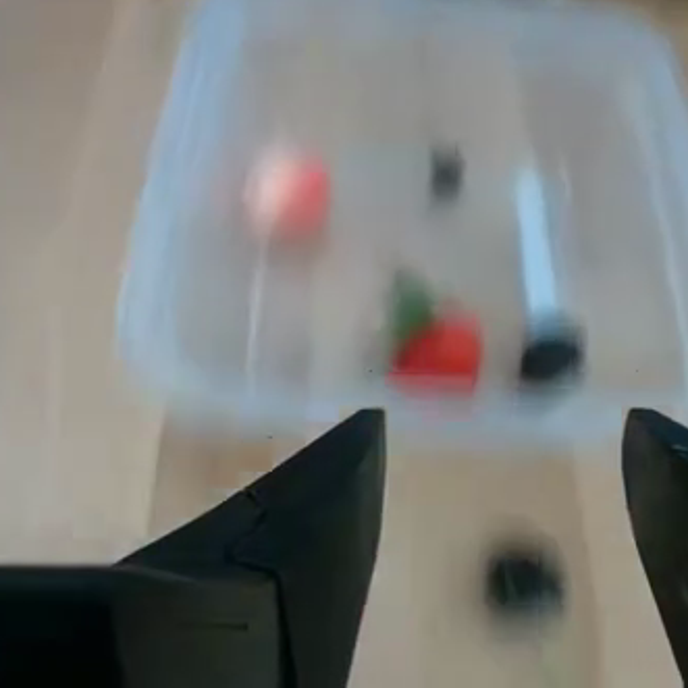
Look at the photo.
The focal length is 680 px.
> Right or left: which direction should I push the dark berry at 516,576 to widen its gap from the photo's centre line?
Right.
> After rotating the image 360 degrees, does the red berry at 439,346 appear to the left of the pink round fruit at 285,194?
No.
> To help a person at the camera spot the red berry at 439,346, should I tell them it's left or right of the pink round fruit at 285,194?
Right.
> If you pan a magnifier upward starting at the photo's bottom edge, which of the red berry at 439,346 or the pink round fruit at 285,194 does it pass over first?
The red berry.
